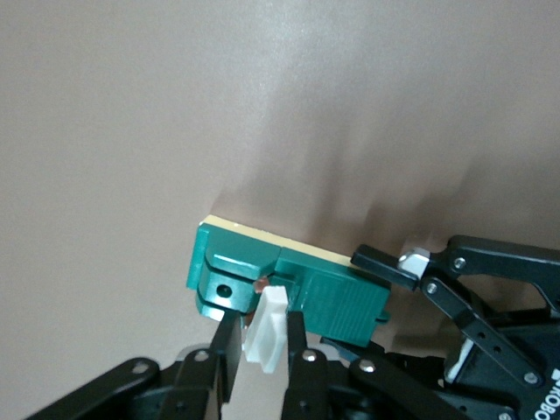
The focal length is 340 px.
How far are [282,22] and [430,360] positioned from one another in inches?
8.34

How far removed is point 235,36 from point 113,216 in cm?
14.0

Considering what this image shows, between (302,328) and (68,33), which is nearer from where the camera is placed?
(302,328)

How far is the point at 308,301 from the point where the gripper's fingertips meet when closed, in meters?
0.039

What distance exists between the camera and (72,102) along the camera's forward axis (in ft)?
0.690

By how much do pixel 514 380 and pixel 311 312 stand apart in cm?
10.3

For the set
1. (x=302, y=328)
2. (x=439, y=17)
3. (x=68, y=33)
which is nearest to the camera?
(x=302, y=328)

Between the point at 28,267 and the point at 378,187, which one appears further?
the point at 28,267

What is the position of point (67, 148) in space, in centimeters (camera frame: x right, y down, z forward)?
(-14.0, -4.1, 21.9)

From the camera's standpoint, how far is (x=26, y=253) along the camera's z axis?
0.245 meters

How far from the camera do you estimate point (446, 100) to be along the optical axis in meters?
0.184

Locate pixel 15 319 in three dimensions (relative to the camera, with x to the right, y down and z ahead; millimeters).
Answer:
(-209, 85, 263)

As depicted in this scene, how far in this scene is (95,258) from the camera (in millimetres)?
238

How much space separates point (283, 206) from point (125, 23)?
14.1 cm

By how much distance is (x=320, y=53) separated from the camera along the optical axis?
0.607ft

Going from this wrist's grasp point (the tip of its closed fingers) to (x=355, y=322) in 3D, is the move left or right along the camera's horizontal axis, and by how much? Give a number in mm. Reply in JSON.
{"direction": "right", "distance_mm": 53}

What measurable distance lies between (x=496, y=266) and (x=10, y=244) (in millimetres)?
310

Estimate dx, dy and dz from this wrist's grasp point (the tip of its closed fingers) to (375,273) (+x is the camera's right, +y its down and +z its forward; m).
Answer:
(0.062, -0.026, 0.021)

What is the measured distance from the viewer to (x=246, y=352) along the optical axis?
164 millimetres

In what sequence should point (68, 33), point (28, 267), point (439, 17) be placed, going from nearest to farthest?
point (439, 17)
point (68, 33)
point (28, 267)

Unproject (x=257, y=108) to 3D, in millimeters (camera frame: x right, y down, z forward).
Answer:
(-14, -60, 197)

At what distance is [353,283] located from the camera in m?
0.189

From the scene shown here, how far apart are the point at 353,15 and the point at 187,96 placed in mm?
103

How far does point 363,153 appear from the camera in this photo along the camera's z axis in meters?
0.197

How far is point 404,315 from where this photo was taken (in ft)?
0.724

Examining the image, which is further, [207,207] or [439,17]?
[207,207]

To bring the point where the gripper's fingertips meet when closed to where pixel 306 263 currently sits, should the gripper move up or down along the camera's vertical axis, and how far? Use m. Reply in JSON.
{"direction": "up", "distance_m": 0.031}
